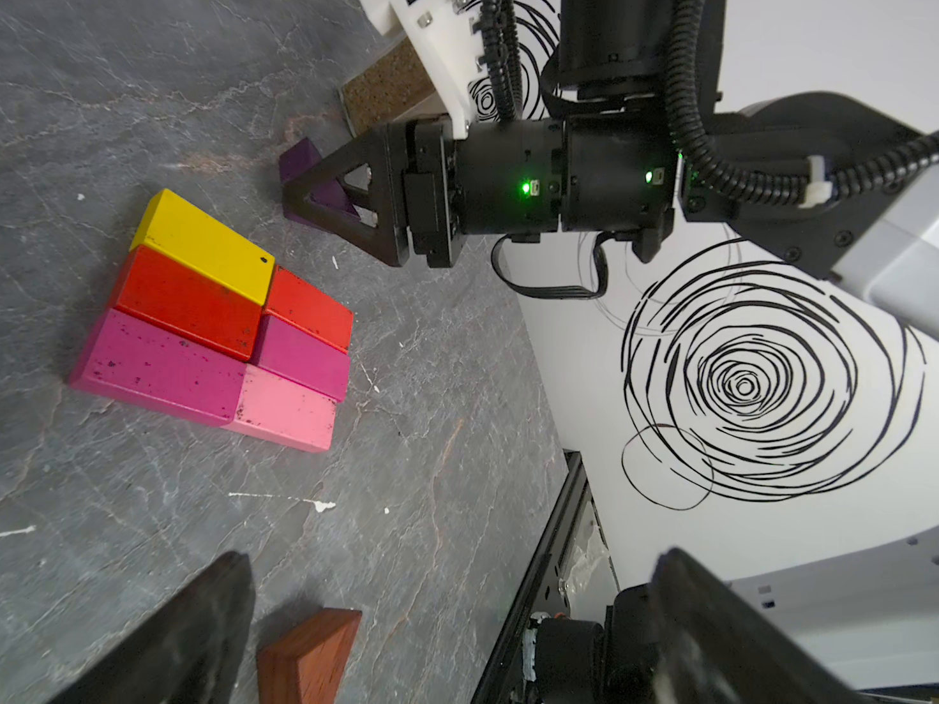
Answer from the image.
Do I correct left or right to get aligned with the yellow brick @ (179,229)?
left
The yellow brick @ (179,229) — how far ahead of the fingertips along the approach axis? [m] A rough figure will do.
0.13 meters
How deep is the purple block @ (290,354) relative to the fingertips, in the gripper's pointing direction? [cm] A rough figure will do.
14 centimeters
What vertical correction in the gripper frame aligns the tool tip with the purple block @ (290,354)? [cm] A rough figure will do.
down: 3 centimeters
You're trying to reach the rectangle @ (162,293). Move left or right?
left
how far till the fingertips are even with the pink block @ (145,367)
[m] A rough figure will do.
0.09 meters
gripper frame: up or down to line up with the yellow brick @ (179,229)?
up
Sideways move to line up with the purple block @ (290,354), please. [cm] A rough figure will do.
left: 9 centimeters
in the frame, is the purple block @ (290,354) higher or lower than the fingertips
higher
